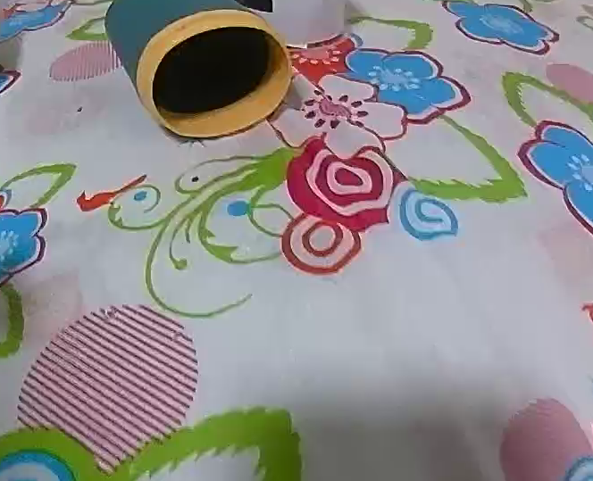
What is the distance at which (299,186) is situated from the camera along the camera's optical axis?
22.5 cm

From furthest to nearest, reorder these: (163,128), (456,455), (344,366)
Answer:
(163,128), (344,366), (456,455)

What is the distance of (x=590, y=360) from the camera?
17.1cm

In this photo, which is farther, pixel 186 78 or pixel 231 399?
pixel 186 78

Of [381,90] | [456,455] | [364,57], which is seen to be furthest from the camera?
[364,57]

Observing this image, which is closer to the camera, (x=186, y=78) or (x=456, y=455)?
(x=456, y=455)

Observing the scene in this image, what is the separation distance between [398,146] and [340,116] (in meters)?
0.03

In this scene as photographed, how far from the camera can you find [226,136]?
0.25 m

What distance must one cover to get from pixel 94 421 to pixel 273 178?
0.12 metres

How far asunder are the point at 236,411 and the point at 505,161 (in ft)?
0.56

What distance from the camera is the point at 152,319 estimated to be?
0.585 ft

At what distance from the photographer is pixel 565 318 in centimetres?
18.3

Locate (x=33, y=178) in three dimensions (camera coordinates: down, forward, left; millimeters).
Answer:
(-35, 237, 120)

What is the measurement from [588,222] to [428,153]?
0.253ft

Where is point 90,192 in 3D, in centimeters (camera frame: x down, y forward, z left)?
(-2.4, 22.6, 8.6)

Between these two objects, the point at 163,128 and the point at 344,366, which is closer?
the point at 344,366

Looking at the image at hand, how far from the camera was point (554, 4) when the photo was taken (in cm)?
41.8

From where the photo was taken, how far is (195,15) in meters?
0.22

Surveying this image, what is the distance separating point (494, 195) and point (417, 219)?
0.136ft

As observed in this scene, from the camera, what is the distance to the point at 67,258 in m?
0.20

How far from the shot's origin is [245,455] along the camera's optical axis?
0.15m

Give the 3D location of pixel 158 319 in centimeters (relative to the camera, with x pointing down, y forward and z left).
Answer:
(2.6, 17.9, 4.6)

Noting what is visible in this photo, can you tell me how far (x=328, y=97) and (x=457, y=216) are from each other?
9.6 cm
